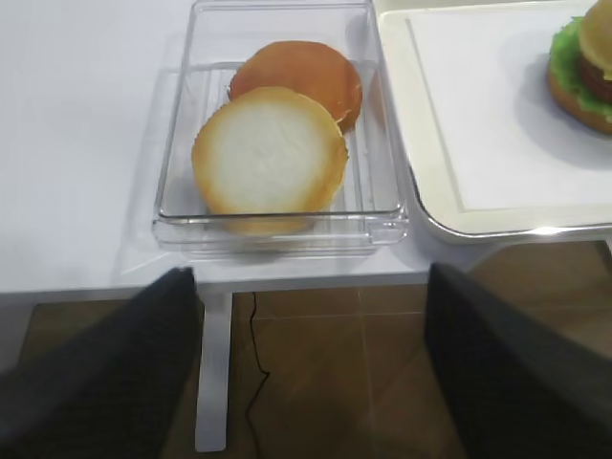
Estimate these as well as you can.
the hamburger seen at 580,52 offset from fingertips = right 0.198 m; up 0.050 m; forward 0.251 m
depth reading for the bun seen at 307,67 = 0.344 m
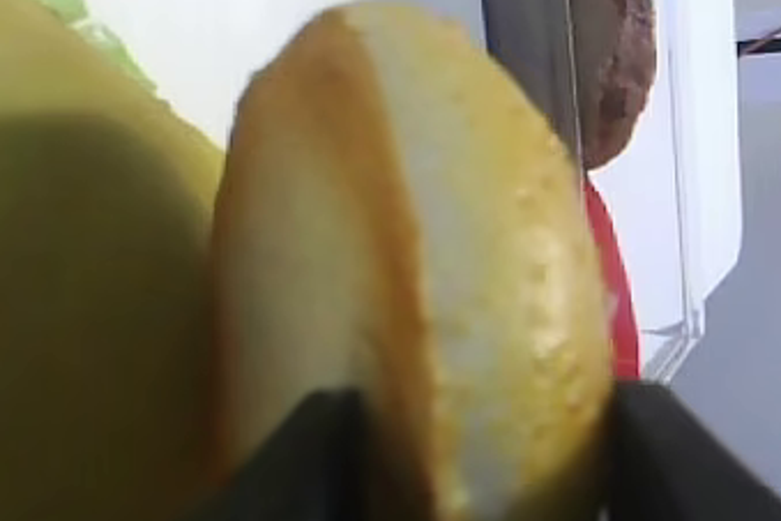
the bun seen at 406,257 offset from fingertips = left 0.007 m; up 0.031 m; back 0.003 m
